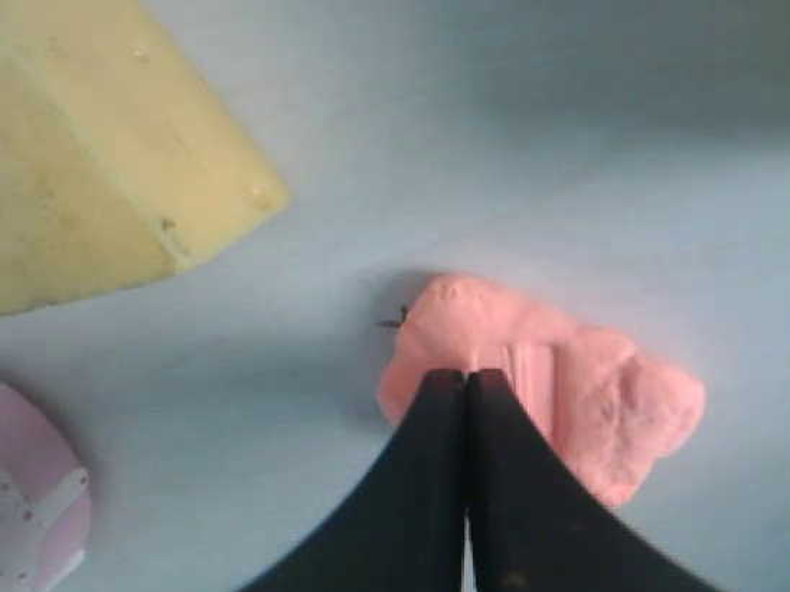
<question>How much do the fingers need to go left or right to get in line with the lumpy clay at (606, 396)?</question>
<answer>Roughly 1.0 in to the right for the lumpy clay at (606, 396).</answer>
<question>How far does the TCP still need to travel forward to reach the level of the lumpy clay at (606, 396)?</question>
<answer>Approximately 0.3 in.</answer>
